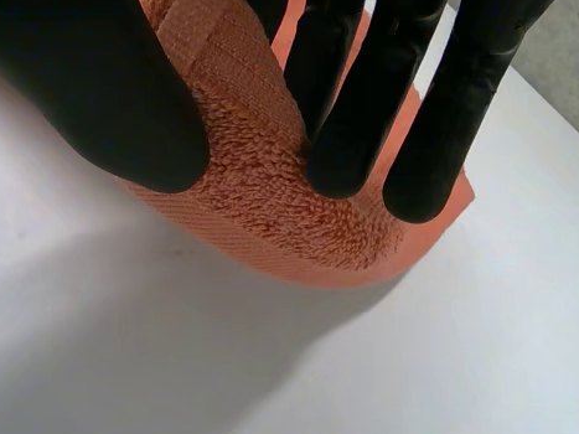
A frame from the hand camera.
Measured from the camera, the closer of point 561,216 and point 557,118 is point 561,216.
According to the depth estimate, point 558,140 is 53.3 cm from the camera.
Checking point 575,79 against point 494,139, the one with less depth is point 494,139.
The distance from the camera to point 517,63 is 60.0 cm.
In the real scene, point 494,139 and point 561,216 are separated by 8.5 cm, point to point.
